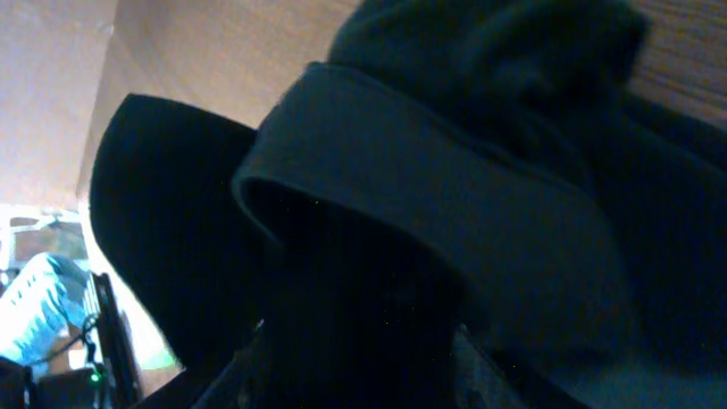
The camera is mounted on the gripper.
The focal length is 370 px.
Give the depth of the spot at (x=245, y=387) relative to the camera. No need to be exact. Around 8 centimetres.
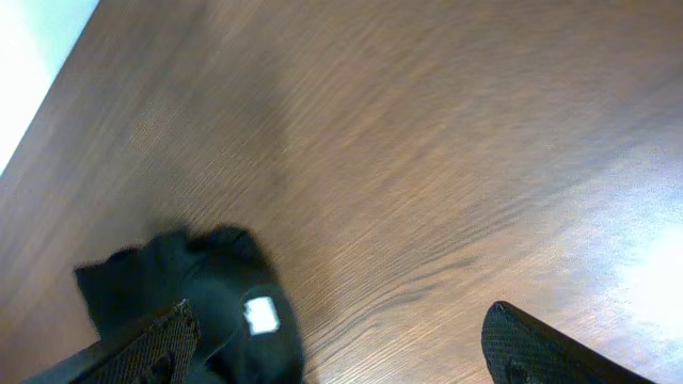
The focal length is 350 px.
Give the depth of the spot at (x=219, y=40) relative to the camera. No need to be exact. Around 31 centimetres.
